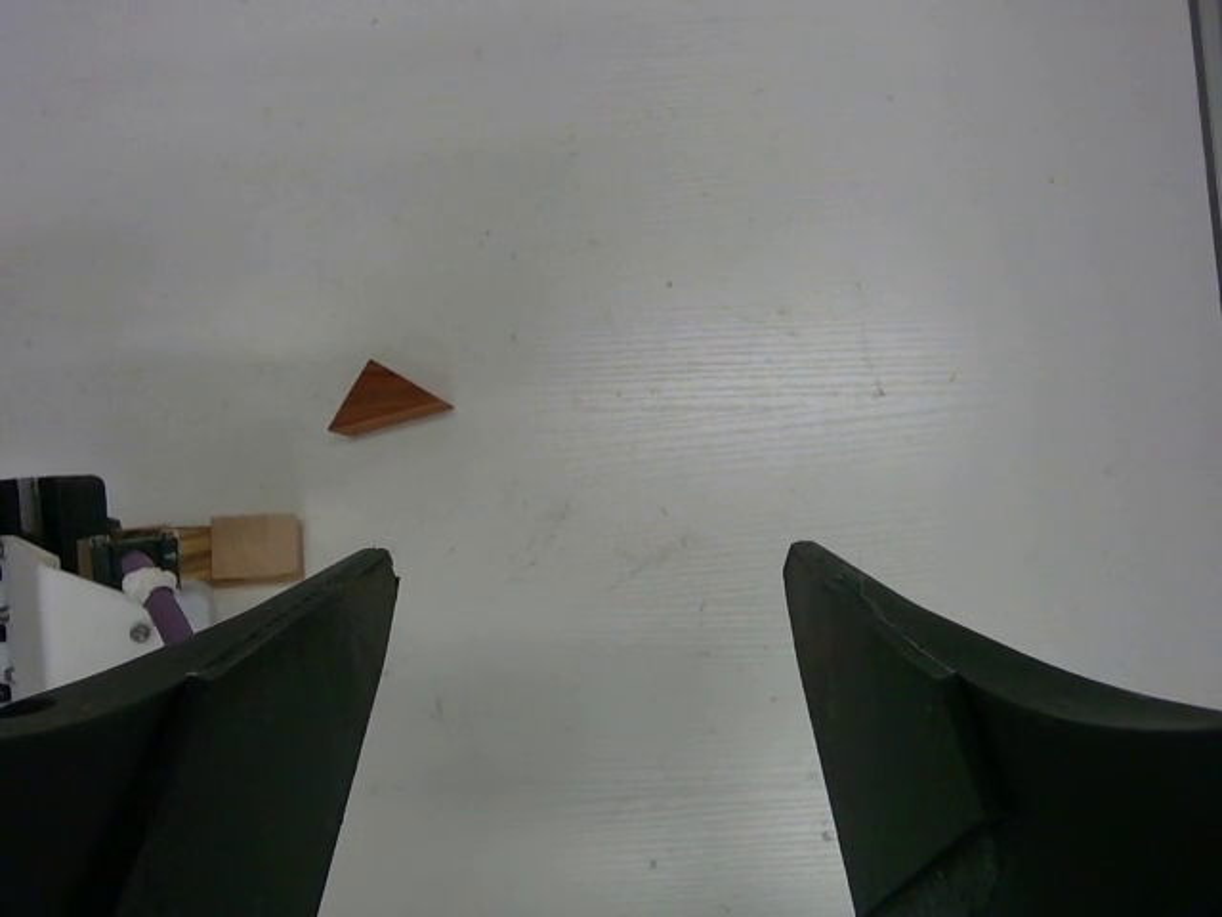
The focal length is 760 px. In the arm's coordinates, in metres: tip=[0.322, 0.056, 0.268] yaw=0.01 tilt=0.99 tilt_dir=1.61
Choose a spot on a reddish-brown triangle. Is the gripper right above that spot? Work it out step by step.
Reddish-brown triangle: pixel (384, 400)
Where the gripper would land: (628, 555)
Offset right in the picture ≈ -0.118 m
Offset up in the picture ≈ 0.078 m
Picture right, in the arm's axes = (cos(yaw), sin(yaw)) = (cos(0.01), sin(0.01)) = (1.000, 0.010)
Picture up, in the arm's axes = (-sin(yaw), cos(yaw)) = (-0.010, 1.000)
Move = offset right × picture right + offset up × picture up = -0.118 × (1.000, 0.010) + 0.078 × (-0.010, 1.000) = (-0.119, 0.077) m
New position = tip + move = (0.322, 0.056) + (-0.119, 0.077) = (0.203, 0.133) m
Length of the move = √((-0.119)² + 0.077²) = 0.142 m
Lined up (within 0.02 m)? 0.142 ≥ 0.02, so no
